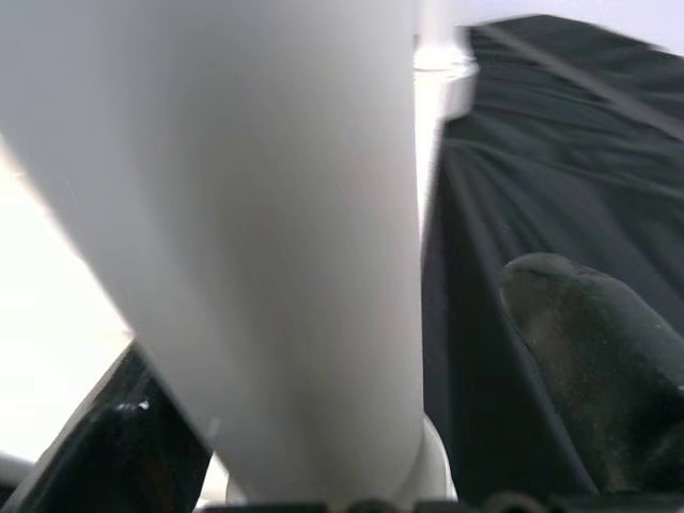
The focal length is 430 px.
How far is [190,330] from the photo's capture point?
64mm

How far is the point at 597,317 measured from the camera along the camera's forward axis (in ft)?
0.228

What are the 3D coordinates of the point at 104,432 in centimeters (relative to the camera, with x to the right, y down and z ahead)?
(-3.3, 2.5, 6.0)

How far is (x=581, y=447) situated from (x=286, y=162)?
66mm

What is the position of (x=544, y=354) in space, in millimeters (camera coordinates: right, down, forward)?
(38, 19, 82)

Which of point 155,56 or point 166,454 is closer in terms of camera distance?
point 155,56

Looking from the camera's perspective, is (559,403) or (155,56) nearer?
(155,56)

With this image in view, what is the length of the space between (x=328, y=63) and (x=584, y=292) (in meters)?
0.059

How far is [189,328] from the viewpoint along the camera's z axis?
6.4 centimetres

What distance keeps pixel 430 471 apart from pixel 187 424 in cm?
4.6

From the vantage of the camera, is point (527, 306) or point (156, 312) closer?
point (156, 312)

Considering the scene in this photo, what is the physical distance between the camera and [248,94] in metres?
0.051

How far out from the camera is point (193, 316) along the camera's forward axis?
0.063m

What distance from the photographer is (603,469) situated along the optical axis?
0.066 metres

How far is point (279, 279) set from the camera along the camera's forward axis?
0.199 ft

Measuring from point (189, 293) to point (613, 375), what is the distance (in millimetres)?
64

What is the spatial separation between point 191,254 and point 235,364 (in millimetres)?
19

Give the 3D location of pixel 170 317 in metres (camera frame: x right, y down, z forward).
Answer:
(-0.025, 0.010, 0.064)

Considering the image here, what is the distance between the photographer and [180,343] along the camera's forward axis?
0.216ft

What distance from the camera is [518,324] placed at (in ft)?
0.302
